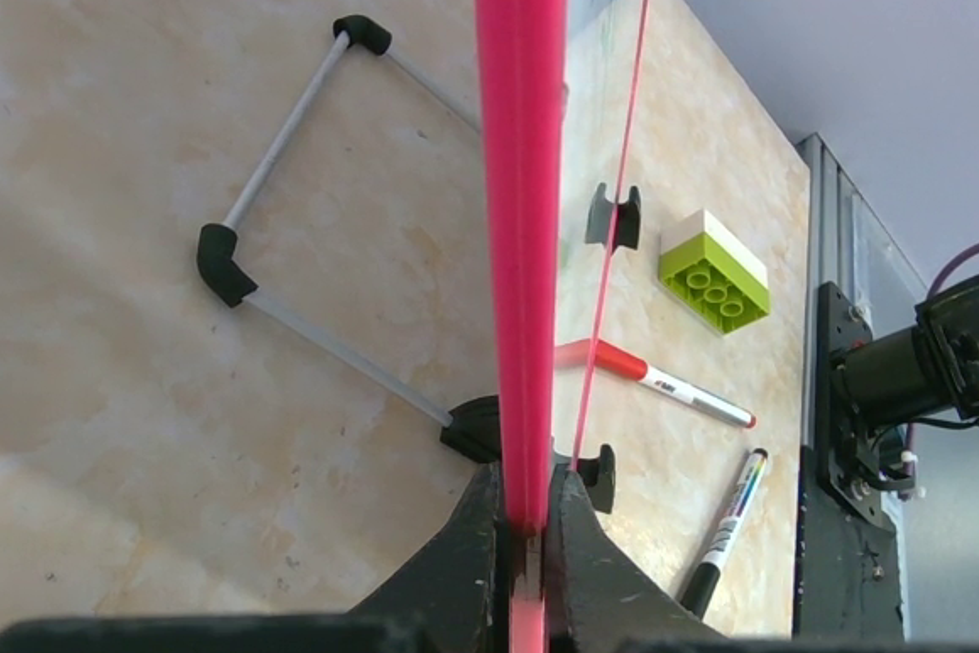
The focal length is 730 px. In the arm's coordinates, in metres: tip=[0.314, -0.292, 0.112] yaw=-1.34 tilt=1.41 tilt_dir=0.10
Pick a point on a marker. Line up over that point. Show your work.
Marker: at (754, 469)
Spot straight below the gripper: (306, 584)
Error right in the picture ≈ 0.246 m
Error up in the picture ≈ 0.100 m
Picture right, in the arm's axes = (cos(yaw), sin(yaw)) = (cos(-1.34), sin(-1.34)) = (0.229, -0.973)
Picture up, in the arm's axes = (-sin(yaw), cos(yaw)) = (0.973, 0.229)
Move = error right × picture right + error up × picture up = 0.246 × (0.229, -0.973) + 0.100 × (0.973, 0.229) = (0.154, -0.216) m
Goal = tip + move = (0.314, -0.292) + (0.154, -0.216) = (0.468, -0.508) m
Distance to move = √(0.154² + (-0.216)²) = 0.265 m
Already lined up (within 0.02 m)? 0.265 ≥ 0.02, so no
